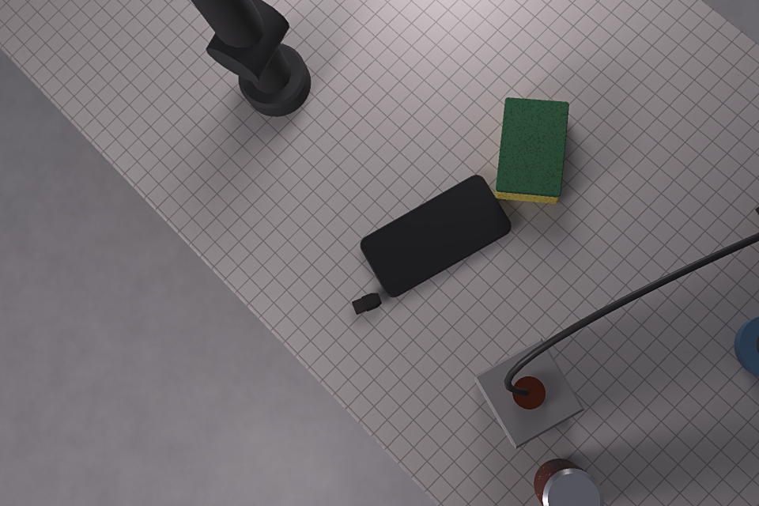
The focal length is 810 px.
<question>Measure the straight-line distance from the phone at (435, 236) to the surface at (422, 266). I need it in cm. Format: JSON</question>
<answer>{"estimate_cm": 3.7}</answer>
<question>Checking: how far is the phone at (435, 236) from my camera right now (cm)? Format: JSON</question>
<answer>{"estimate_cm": 89.3}</answer>
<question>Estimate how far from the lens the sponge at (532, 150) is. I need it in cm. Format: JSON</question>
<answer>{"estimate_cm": 86.8}</answer>
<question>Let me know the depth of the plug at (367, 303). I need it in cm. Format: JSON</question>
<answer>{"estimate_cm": 88.7}</answer>
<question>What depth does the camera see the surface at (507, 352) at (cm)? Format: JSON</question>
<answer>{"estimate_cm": 86.9}</answer>
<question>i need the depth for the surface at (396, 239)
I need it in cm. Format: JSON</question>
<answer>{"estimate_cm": 89.8}</answer>
